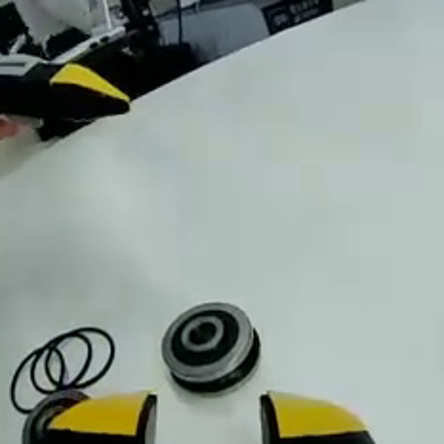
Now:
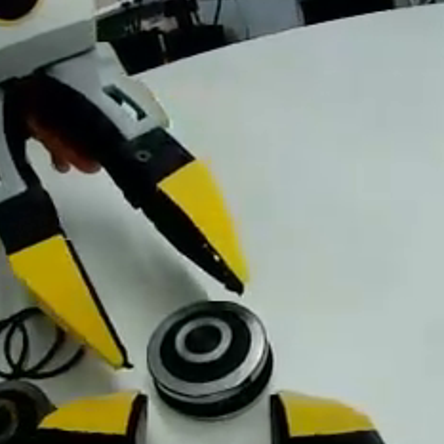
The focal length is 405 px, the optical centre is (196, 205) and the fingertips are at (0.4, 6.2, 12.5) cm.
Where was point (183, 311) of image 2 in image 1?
[186, 314]
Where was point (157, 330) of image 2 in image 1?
[167, 331]
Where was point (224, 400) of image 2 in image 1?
[224, 376]
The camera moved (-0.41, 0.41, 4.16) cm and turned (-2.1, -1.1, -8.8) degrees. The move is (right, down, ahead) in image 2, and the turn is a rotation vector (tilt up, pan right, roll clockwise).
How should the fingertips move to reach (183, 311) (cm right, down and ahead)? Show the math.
In image 1: (186, 314)
Lens distortion: small
With the camera's turn undone = (186, 314) rotated by (2.1, 1.1, 8.8) degrees = (179, 296)
Shift in y = 296 − 311 = -15 px
Pixels from centre = 296 − 205 = 91 px
Depth = (focal length × move down − pixels from centre × move ahead) ÷ shift = (405 × 0.41 − 91 × 4.16) ÷ (-15) = (166.05 − 378.56) ÷ (-15) = -212.51 ÷ (-15) = 14.2 cm
Right of the camera = (x − centre x) × depth ÷ focal length = (183 − 196) × 14.2 ÷ 405 = -0.5 cm
Down from the camera = (y − centre y) × depth ÷ focal length = (311 − 205) × 14.2 ÷ 405 = 3.7 cm
Offset = (right, down, depth) − fingertips = (-0.5, 3.7, 14.2) − (0.4, 6.2, 12.5) = (-0.9, -2.5, 1.7) cm
Is that point where the fingertips would close? no
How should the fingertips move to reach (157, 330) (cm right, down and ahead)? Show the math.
In image 1: (167, 331)
Lens distortion: small
With the camera's turn undone = (167, 331) rotated by (2.1, 1.1, 8.8) degrees = (157, 310)
Shift in y = 310 − 330 = -20 px
Pixels from centre = 310 − 205 = 105 px
Depth = (focal length × move down − pixels from centre × move ahead) ÷ shift = (405 × 0.41 − 105 × 4.16) ÷ (-20) = (166.05 − 436.8) ÷ (-20) = -270.75 ÷ (-20) = 13.5 cm
Right of the camera ≈ -1.4 cm
Down from the camera ≈ 4.4 cm
Offset = (right, down, depth) − fingertips = (-1.4, 4.4, 13.5) − (0.4, 6.2, 12.5) = (-1.8, -1.8, 1.0) cm
Is that point where the fingertips would close? no
